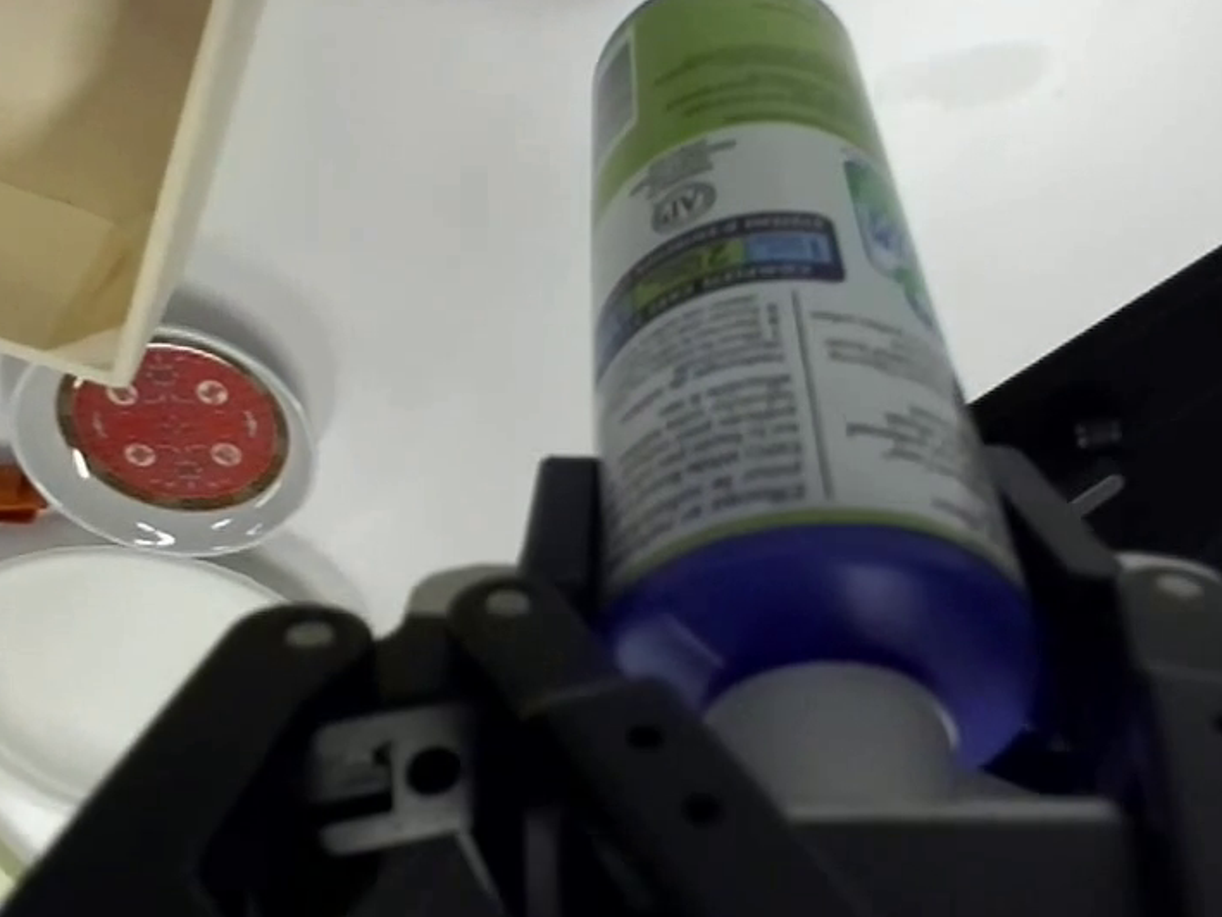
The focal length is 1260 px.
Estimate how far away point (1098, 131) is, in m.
0.311
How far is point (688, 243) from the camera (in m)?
0.167
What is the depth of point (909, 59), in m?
0.300
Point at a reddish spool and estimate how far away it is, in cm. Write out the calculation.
Position in the image: (178, 435)
Opposite edges: (61, 426), (286, 426)
Size in the image = 286 - 61 = 225 px
Actual size ≈ 6.5 cm
Depth = focal length × actual size / size in the image = 1260 × 6.5 / 225 = 36.4 cm
